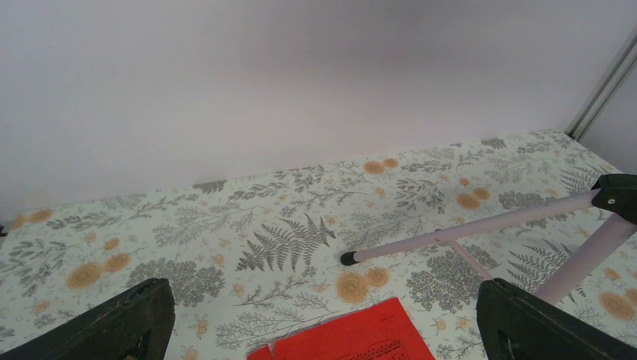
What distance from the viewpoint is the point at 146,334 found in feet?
0.27

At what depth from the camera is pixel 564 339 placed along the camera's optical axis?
6.1 cm

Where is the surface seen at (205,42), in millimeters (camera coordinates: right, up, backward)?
(-152, 181, -428)

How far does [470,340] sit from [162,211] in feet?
1.60

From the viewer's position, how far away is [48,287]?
423mm

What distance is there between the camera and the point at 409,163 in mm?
654

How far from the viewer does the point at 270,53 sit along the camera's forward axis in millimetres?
463

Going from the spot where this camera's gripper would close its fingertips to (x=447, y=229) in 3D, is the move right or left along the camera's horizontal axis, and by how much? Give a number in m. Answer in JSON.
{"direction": "right", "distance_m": 0.134}

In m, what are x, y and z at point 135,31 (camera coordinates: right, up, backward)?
(-0.227, 0.182, -0.397)

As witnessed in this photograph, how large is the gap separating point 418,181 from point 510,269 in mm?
213

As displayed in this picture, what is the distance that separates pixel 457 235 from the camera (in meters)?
0.34

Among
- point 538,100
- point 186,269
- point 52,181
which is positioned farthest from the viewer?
point 538,100

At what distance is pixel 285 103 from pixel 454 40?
0.30 metres

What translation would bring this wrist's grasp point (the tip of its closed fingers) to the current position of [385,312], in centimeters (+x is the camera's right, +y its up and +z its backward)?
(8.3, -13.8, -32.3)

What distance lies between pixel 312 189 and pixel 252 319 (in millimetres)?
250

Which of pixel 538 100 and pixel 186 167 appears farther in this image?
pixel 538 100

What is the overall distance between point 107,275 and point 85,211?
145 mm

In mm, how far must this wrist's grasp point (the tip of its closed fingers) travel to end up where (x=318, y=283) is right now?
369

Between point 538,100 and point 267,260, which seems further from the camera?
point 538,100

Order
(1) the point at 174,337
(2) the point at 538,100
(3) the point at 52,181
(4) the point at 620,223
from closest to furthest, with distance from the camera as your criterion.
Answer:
(4) the point at 620,223
(1) the point at 174,337
(3) the point at 52,181
(2) the point at 538,100

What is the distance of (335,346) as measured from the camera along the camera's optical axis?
38.4 centimetres

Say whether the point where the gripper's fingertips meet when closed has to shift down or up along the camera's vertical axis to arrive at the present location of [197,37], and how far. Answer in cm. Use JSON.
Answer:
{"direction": "up", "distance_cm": 21.9}

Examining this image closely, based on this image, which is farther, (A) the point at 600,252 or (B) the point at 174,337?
(B) the point at 174,337

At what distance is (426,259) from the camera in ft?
1.59

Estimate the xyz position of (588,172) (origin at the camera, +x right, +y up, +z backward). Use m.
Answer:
(0.550, 0.013, -0.658)

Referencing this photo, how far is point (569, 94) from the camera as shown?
712 millimetres

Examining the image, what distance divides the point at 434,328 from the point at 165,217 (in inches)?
16.86
